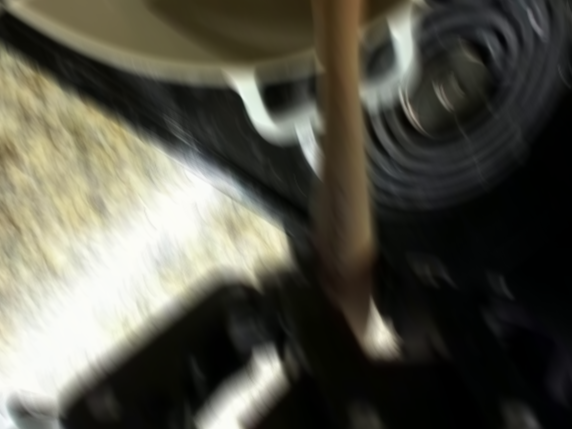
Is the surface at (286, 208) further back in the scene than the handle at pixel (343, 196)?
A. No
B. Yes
B
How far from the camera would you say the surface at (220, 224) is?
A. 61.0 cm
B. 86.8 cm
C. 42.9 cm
C
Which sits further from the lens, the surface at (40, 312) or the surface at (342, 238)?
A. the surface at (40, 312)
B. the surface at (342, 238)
A
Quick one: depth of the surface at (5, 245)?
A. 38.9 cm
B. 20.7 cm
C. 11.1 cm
A
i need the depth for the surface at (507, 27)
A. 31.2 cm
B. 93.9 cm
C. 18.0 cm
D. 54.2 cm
A
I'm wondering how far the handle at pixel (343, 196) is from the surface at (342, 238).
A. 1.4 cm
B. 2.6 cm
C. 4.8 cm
A
